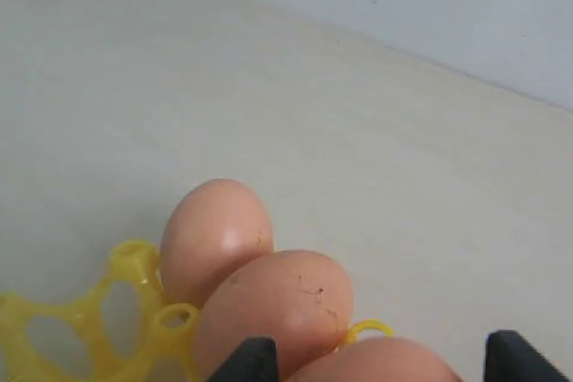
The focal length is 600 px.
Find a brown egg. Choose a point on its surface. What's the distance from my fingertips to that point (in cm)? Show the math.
Where the fingertips would meet: at (380, 381), depth ≈ 12.0 cm
Brown egg: at (292, 296), depth ≈ 18.7 cm
Ahead = object depth - fingertip depth = 18.7 - 12.0 = 6.7 cm
Right of the fingertips ≈ -2.7 cm
Down from the fingertips ≈ -0.8 cm
Total distance = √(ahead² + right² + down²) = √(6.7² + (-2.7)² + (-0.8)²) = 7.3 cm
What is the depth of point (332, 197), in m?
0.340
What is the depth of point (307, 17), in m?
0.543
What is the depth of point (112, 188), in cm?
34.6
